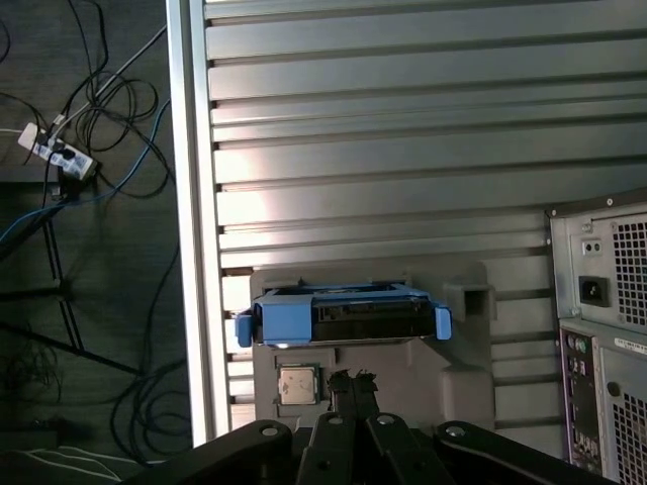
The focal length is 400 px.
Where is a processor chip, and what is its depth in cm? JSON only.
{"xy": [300, 384], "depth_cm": 35.1}
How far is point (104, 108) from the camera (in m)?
1.217
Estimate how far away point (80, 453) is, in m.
1.197
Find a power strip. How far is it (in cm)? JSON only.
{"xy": [59, 155], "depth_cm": 117.1}
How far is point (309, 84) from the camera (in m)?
0.377
